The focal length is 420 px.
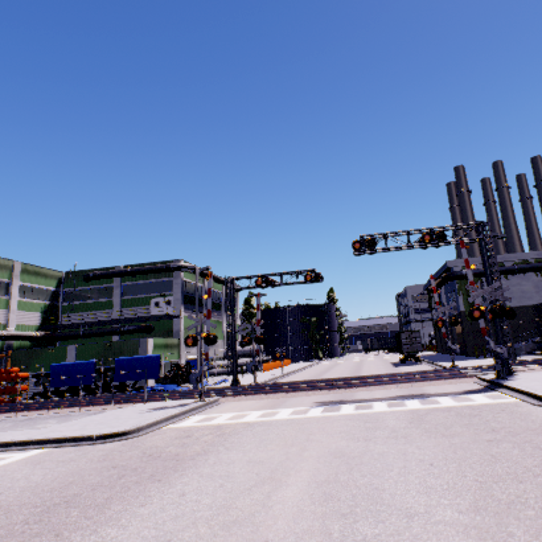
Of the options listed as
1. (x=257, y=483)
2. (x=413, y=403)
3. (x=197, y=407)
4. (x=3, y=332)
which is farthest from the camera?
(x=3, y=332)

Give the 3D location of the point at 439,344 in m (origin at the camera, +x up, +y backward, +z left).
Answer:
(-11.27, -63.41, -26.20)

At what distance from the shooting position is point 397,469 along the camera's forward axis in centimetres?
910

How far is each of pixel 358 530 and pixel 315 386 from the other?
2215 centimetres

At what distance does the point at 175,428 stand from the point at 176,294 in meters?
38.4

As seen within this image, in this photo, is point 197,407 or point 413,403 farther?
point 197,407

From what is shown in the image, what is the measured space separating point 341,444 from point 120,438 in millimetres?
9011

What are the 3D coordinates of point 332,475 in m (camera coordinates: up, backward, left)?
(-4.34, -9.32, -1.38)

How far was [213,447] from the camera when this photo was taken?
13697mm

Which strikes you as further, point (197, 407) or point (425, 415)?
point (197, 407)

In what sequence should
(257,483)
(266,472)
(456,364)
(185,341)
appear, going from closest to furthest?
(257,483), (266,472), (185,341), (456,364)

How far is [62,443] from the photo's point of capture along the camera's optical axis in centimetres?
1724

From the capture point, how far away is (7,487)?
11.8m

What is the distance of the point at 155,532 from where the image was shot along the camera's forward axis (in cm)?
751

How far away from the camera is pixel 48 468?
1345 centimetres

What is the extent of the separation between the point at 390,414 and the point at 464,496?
29.7 feet

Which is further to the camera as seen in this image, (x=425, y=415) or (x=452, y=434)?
(x=425, y=415)

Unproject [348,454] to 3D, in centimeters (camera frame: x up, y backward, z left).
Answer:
(-460, -1092, -203)

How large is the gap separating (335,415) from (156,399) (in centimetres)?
1502

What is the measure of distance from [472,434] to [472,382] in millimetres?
13386

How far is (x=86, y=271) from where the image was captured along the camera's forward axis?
59.3m

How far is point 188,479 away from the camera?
10447mm

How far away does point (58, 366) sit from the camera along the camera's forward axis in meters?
39.3
